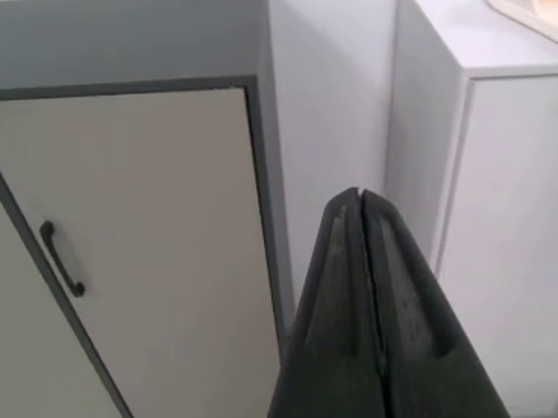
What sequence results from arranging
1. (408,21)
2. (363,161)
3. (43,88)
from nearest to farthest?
1. (43,88)
2. (408,21)
3. (363,161)

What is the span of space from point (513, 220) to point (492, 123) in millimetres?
123

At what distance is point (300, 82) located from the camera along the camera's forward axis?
68.4cm

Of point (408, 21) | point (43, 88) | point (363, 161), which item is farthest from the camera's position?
point (363, 161)

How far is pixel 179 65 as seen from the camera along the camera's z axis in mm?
451

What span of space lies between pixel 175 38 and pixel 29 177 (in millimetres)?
189

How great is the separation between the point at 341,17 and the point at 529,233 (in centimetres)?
34.7

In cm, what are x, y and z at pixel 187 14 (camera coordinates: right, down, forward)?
(-9.7, -21.0, 55.1)

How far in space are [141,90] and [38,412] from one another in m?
0.535

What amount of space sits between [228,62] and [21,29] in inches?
9.80

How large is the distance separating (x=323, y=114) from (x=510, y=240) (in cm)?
31.9

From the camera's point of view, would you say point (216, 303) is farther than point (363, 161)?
No

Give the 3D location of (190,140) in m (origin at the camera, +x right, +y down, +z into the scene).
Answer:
(-0.077, -0.061, 0.448)

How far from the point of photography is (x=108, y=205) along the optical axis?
49.1cm

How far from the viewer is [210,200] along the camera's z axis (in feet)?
1.593

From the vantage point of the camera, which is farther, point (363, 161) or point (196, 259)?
point (363, 161)

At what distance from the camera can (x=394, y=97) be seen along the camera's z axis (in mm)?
675

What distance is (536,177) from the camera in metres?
0.460

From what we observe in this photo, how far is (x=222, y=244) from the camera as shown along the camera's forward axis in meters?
0.520

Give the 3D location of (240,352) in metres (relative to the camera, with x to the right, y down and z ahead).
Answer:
(-0.049, 0.184, 0.638)

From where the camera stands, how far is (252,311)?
58.7 centimetres

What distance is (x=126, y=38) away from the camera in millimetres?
509

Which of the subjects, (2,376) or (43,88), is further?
(2,376)
